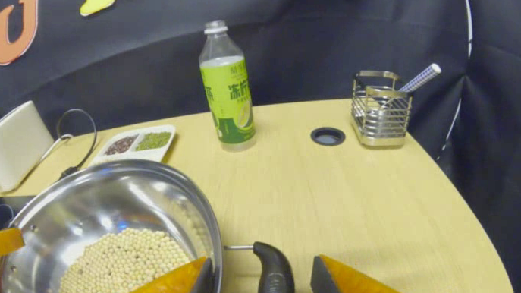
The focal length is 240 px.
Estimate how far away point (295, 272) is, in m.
0.202
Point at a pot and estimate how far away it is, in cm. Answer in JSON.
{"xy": [124, 194], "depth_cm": 23.6}
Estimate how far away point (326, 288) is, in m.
0.111
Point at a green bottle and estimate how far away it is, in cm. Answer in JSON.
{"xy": [222, 56], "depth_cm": 28.4}
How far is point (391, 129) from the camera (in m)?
0.305
